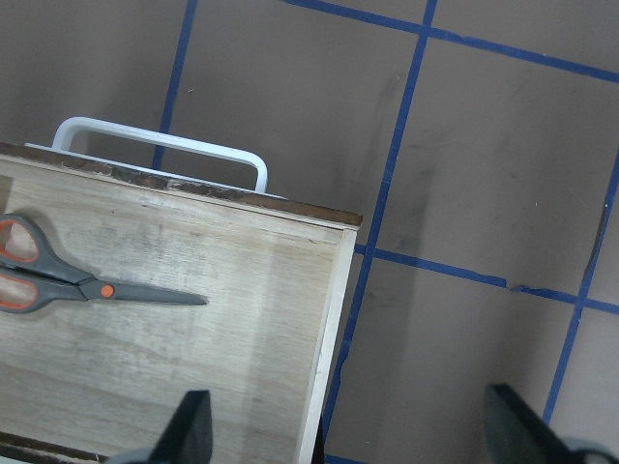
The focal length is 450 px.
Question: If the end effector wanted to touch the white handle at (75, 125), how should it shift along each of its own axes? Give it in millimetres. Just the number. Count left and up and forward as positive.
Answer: (200, 125, 207)

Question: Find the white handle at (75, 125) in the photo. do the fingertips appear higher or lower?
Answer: lower

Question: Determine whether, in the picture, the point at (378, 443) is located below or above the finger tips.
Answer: below

